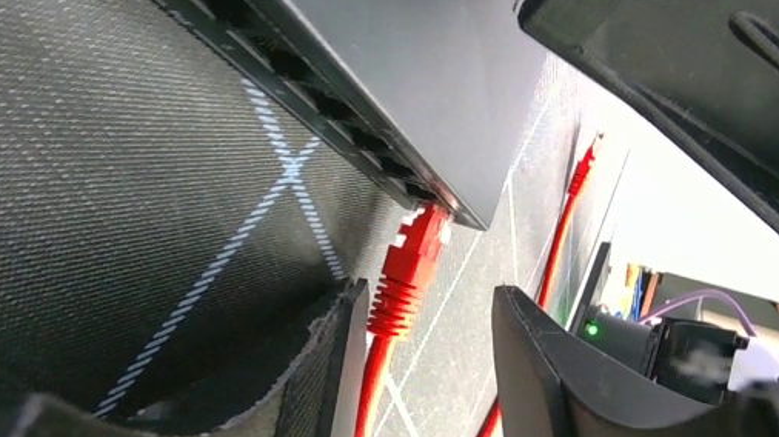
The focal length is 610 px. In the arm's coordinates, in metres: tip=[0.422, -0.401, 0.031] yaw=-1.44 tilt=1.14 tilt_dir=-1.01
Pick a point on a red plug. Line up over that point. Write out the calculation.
Red plug: pixel (413, 253)
Going straight down, the gripper lands at: (412, 280)
Error right in the image ≈ 0.002 m
Error up in the image ≈ 0.007 m
Image right, in the arm's axes = (cos(yaw), sin(yaw)) = (cos(-1.44), sin(-1.44)) = (0.130, -0.991)
Image up, in the arm's axes = (-sin(yaw), cos(yaw)) = (0.991, 0.130)
Move = error right · image right + error up · image up = 0.002 · (0.130, -0.991) + 0.007 · (0.991, 0.130) = (0.007, -0.001) m
New position = tip + move = (0.422, -0.401) + (0.007, -0.001) = (0.429, -0.402) m
Length of the move = √(0.007² + (-0.001)²) = 0.007 m
Lined up before moving (within 0.02 m)? 0.007 < 0.02, so yes
